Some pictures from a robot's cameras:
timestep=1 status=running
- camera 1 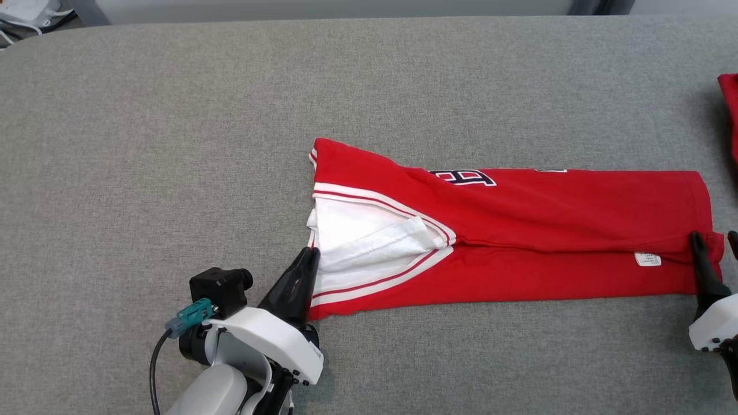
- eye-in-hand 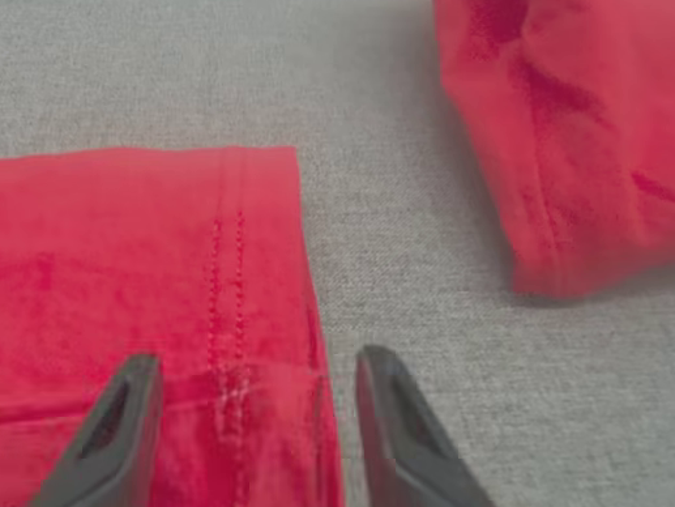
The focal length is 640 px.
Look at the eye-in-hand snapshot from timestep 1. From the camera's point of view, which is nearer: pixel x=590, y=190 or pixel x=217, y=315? pixel x=217, y=315
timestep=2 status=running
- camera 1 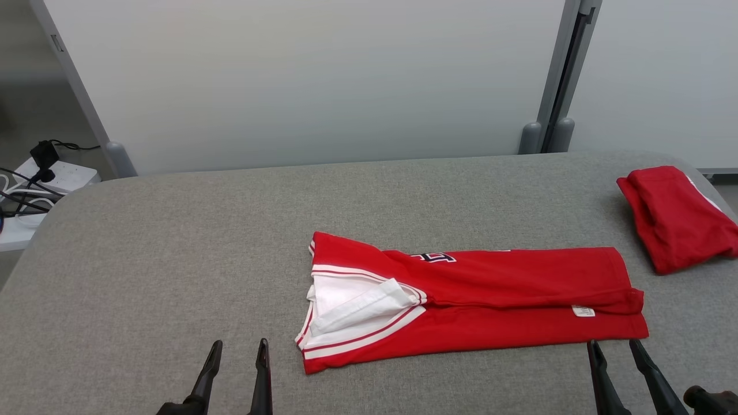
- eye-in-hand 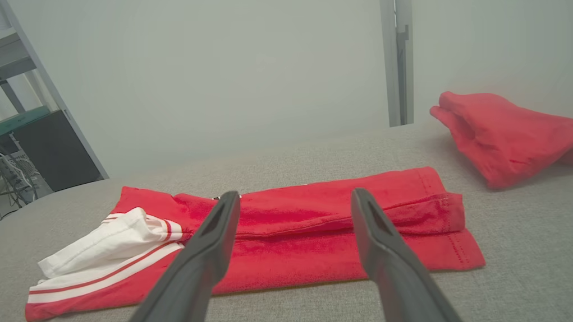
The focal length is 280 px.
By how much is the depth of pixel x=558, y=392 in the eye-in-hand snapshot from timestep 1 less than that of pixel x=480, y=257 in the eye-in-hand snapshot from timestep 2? 2.5 in
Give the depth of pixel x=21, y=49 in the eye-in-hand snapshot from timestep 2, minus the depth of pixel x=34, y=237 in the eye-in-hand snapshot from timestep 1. 28.0 in
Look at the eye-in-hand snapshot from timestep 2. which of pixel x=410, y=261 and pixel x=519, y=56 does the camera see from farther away pixel x=519, y=56
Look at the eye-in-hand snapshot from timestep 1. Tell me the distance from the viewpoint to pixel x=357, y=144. 7.5 in
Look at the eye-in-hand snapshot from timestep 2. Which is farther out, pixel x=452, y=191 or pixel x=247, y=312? pixel x=452, y=191
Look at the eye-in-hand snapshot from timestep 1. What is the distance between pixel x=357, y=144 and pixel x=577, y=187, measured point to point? 2.6 in
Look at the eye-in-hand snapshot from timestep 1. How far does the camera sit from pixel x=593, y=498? 4.9 in
